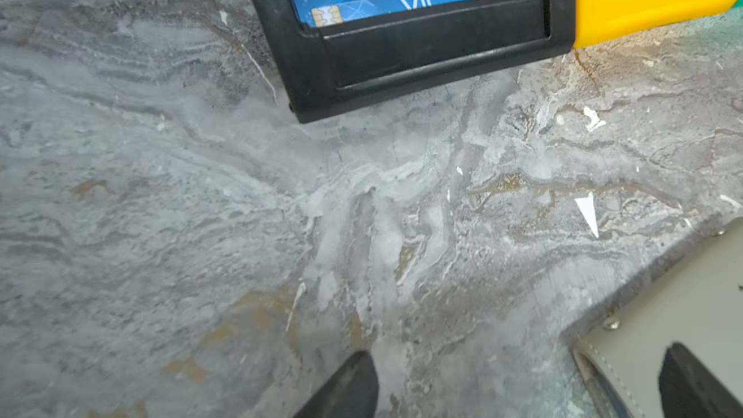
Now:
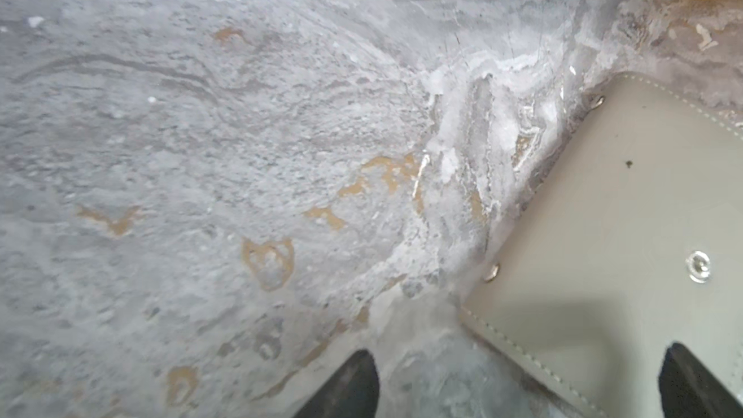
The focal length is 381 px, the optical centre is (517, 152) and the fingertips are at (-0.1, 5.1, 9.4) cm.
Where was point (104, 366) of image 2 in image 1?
out of view
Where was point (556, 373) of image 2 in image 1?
out of view
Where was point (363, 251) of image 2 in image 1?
[227, 402]
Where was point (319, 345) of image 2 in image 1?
out of view
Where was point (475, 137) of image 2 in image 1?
[355, 256]
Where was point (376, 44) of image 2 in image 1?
[252, 174]
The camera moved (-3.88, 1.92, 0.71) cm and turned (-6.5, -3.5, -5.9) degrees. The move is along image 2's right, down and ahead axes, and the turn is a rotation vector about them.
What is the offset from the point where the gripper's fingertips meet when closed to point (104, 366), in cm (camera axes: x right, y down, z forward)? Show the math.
Same point in image 1: out of view, so can't triangulate
Depth by eye: about 9.9 cm
Right of the camera: about -10.8 cm
Down from the camera: about 5.2 cm
Offset = (right, down, depth) - fingertips = (-10.8, 5.2, 9.9) - (-0.1, 5.1, 9.4) = (-10.7, 0.1, 0.5) cm
Between the fingers? no
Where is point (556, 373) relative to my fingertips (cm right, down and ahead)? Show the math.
Same point in image 1: out of view, so can't triangulate
Depth by eye: about 10.3 cm
Right of the camera: about 1.1 cm
Down from the camera: about 5.6 cm
Offset = (right, down, depth) - fingertips = (1.1, 5.6, 10.3) - (-0.1, 5.1, 9.4) = (1.2, 0.5, 0.9) cm
Between the fingers? maybe
